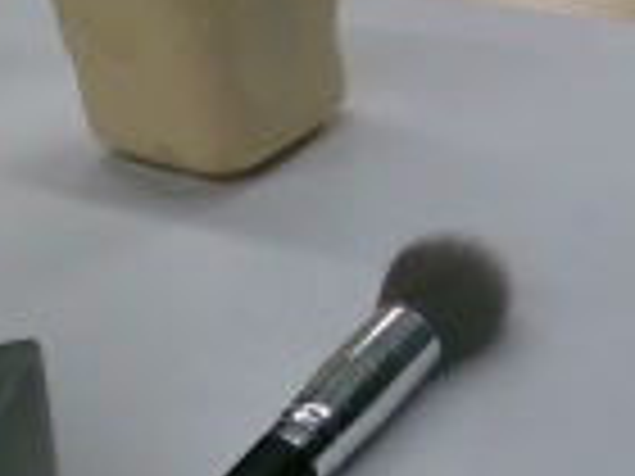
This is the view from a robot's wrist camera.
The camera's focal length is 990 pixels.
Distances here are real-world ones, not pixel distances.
The straight-line distance between the spot at 528,174 and the spot at 569,165 is 1.5 cm.
The straight-line distance between the spot at 437,310 and the spot at 374,451 is 4.1 cm.
The straight-line distance between the spot at 351,88 and the spot at 297,410 is 22.6 cm.
Relative to the camera, the spot at 374,451 sits at a depth of 23.4 cm.
Of the spot at 569,165 and the spot at 351,88, the one farther from the camera is the spot at 351,88.
